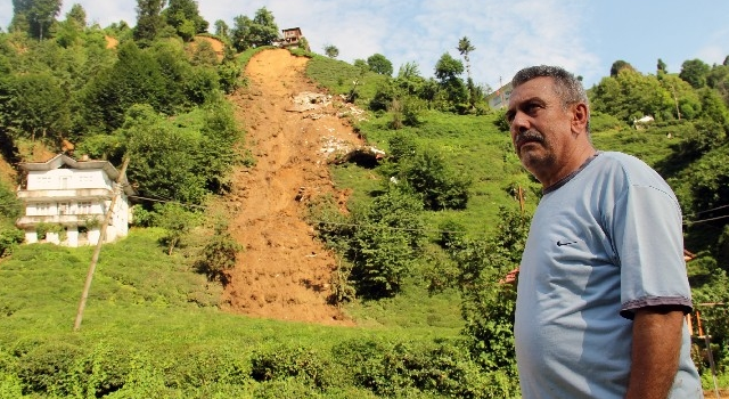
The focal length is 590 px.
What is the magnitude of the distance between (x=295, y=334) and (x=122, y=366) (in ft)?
27.1

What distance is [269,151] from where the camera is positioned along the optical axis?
157 ft

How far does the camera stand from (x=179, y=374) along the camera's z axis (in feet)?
41.7

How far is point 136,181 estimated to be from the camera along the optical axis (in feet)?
125

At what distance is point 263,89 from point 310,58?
15.0m

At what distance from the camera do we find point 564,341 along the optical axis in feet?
5.83

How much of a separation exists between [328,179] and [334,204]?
5522 millimetres

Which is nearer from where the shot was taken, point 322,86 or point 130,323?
point 130,323

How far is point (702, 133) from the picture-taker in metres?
41.7

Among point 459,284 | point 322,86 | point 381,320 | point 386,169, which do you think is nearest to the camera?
point 459,284

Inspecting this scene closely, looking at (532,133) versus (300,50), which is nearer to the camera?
(532,133)

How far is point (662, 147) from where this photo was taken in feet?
157

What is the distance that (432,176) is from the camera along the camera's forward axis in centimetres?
3941

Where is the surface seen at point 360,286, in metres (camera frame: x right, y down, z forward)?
(-0.19, 4.13, 27.88)

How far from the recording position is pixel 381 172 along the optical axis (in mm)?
43094

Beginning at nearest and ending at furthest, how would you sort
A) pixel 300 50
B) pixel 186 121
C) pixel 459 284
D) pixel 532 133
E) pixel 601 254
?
pixel 601 254 < pixel 532 133 < pixel 459 284 < pixel 186 121 < pixel 300 50

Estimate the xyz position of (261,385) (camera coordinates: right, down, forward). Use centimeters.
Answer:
(-220, 398, 1258)

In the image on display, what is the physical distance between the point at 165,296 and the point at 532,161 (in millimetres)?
25706

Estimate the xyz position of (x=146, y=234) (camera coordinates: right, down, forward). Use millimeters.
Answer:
(-12561, 2001, 33875)

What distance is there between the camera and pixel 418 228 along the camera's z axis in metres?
31.0

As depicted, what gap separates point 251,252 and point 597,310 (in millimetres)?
28993

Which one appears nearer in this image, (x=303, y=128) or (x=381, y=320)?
(x=381, y=320)

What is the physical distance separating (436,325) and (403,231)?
24.4 feet
